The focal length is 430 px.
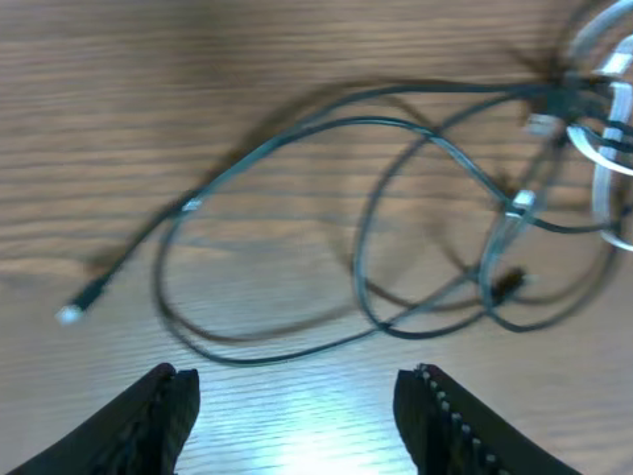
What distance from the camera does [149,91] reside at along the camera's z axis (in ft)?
0.83

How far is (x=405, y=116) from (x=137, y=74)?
6.65 inches

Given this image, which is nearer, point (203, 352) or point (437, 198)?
point (203, 352)

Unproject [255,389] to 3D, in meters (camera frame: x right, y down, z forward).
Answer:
(-0.039, 0.095, 0.267)

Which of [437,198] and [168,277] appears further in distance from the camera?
[437,198]

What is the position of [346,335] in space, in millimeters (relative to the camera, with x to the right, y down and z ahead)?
(19, 63, 276)

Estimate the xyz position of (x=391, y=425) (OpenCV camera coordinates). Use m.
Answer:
(0.048, 0.123, 0.282)

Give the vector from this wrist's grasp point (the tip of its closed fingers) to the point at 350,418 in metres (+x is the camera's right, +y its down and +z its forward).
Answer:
(0.027, 0.083, 0.182)

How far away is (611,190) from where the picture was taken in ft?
1.01

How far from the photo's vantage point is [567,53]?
30.1 cm

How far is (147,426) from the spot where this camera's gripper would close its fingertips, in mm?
32

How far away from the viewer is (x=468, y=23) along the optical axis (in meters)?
0.29

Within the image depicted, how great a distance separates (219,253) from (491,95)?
20.8 centimetres

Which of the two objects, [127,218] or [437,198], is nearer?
[127,218]

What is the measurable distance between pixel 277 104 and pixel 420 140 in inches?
3.75

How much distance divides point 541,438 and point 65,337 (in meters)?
0.32

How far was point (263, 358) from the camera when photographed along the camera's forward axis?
0.877ft

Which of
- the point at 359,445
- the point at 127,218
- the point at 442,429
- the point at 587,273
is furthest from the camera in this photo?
the point at 587,273

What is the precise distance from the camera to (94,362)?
0.25 metres

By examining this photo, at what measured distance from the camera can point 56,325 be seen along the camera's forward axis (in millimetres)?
246

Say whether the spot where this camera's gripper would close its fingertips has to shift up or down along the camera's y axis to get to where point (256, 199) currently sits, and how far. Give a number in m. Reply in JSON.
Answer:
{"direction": "up", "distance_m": 0.057}

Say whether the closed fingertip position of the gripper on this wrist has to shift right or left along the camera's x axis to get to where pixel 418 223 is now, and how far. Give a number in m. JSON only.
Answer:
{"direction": "right", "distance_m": 0.072}

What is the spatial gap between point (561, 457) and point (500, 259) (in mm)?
147

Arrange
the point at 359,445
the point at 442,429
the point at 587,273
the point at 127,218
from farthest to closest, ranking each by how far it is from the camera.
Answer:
the point at 587,273
the point at 359,445
the point at 127,218
the point at 442,429

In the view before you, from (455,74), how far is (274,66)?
12.0 cm

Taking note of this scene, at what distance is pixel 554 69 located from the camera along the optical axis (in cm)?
29.9

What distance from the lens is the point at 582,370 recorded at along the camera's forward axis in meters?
0.31
